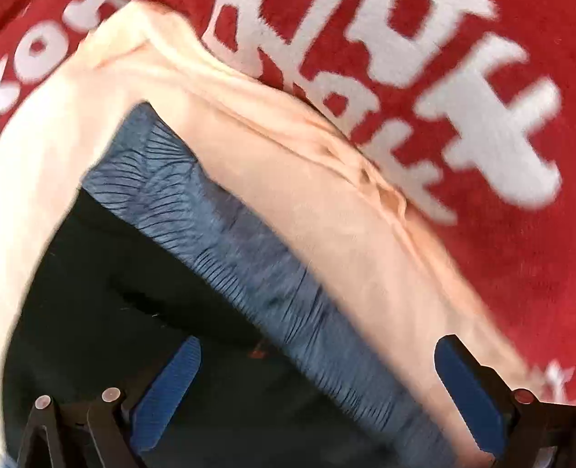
Prompt: Can you tell me which is farther away, point (x=442, y=404) or point (x=106, y=359)?
Options: point (x=106, y=359) | point (x=442, y=404)
Response: point (x=442, y=404)

Prompt: Depth estimate for the peach cloth near (x=327, y=198), please.
Options: 38cm | 10cm | 73cm | 19cm
Response: 19cm

Prompt: How much distance separates the camera from point (x=390, y=298)?
Options: 9cm | 29cm | 20cm | 14cm
Response: 20cm

Prompt: How far back from the lens is point (x=192, y=151)?
Options: 27cm | 17cm
Response: 17cm

Prompt: Guess how far point (x=257, y=198) is from the lens.
Options: 19cm | 11cm
Response: 19cm

Prompt: Which has the larger depth value, point (x=314, y=433) or point (x=403, y=255)?
Options: point (x=403, y=255) | point (x=314, y=433)
Response: point (x=403, y=255)

